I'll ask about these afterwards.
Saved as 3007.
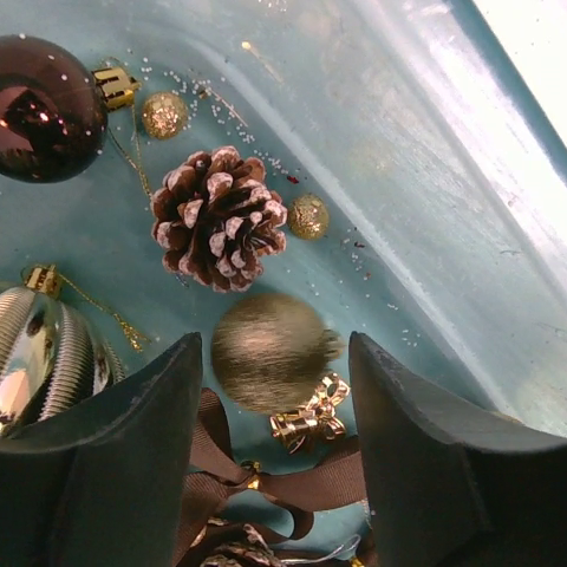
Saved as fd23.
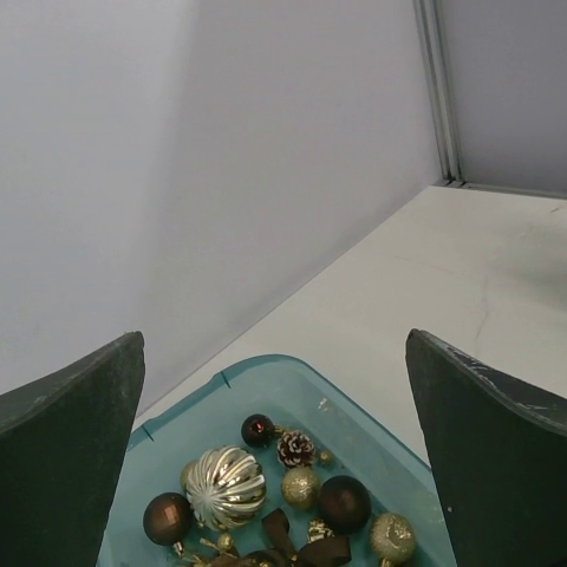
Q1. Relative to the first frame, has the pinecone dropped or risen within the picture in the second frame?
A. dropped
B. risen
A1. A.

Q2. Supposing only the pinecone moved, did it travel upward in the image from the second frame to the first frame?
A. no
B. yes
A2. B.

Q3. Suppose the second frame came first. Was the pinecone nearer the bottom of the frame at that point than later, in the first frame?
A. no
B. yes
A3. B.

